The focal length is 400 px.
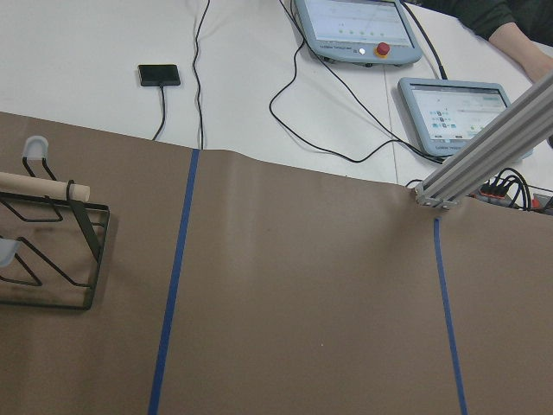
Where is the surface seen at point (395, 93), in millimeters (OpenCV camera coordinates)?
(278, -270, 940)

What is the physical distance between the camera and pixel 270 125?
799mm

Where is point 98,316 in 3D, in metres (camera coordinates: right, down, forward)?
(-0.208, 0.125, 0.468)

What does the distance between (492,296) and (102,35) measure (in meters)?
0.849

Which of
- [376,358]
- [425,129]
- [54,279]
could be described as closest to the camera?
[54,279]

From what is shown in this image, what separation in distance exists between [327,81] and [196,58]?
290 mm

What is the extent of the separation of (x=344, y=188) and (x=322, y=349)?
0.252 m

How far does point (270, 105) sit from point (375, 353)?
51.7cm

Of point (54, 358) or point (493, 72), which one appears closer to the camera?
point (54, 358)

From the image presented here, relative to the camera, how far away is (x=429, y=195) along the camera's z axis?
642 mm

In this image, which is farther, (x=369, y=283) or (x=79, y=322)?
(x=369, y=283)

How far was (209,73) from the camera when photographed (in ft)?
2.688

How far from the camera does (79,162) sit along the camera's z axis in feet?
1.794

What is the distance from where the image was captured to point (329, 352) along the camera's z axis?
1.710ft

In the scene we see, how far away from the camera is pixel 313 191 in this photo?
625 millimetres

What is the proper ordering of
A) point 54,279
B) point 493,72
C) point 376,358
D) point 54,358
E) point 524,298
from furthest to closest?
point 493,72
point 524,298
point 376,358
point 54,279
point 54,358

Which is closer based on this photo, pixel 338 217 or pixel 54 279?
pixel 54 279

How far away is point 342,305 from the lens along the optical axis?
1.818ft

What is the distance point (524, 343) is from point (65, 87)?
34.14 inches

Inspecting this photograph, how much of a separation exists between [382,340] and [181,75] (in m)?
0.607

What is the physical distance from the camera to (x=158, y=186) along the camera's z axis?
0.561 m

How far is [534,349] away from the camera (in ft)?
1.982

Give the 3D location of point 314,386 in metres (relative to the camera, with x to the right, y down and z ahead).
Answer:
(0.048, 0.220, 0.497)
